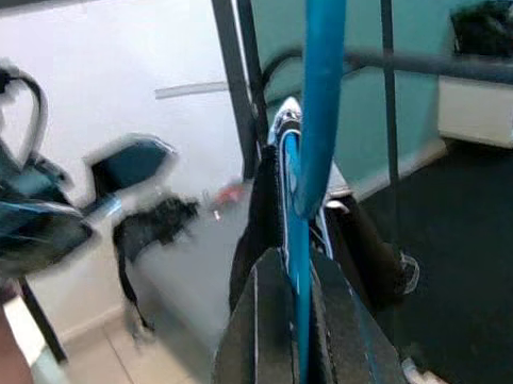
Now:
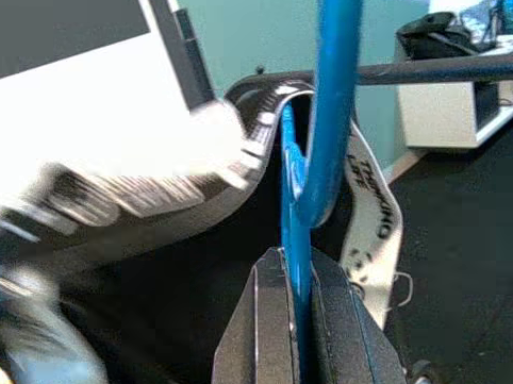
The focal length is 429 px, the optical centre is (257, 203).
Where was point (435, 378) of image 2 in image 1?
[423, 364]
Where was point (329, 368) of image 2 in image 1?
on the gripper
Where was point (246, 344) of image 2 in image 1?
on the gripper
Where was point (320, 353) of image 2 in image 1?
on the gripper
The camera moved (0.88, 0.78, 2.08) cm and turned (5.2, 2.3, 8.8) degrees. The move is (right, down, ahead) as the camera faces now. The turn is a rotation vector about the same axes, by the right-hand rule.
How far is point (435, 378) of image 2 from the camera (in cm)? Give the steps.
In image 1: (423, 364)
Lens distortion: small
Without the rotation = (423, 364) rotated by (-5.2, -2.3, -8.8) degrees = (435, 380)
Disparity in y = 380 - 378 = 2 px, too small to triangulate
Depth by eye ≈ 99.5 cm
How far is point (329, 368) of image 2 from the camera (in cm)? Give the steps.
In image 1: it moves with the camera, so can't triangulate
Depth by eye ≈ 6.8 cm
